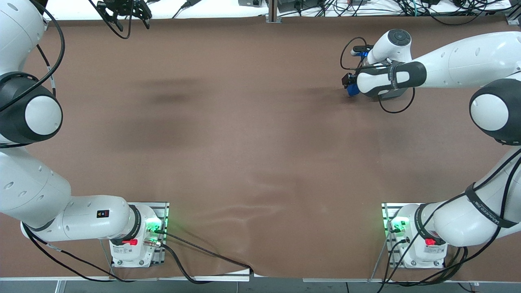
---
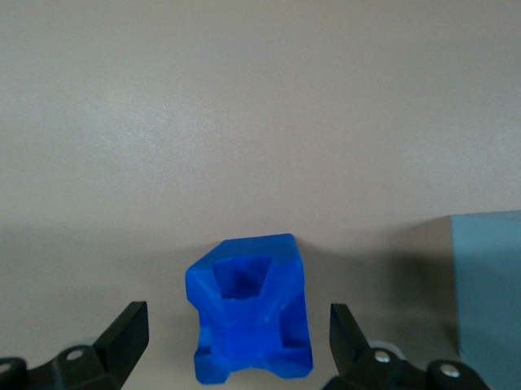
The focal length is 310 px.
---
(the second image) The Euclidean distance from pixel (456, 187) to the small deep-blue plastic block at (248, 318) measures 6.2 in.
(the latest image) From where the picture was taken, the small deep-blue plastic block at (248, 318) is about 4.3 in away.
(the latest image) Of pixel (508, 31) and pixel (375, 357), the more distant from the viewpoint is pixel (508, 31).
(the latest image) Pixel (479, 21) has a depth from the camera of 7.6 in.
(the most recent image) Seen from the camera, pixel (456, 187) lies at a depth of 7.6 in.
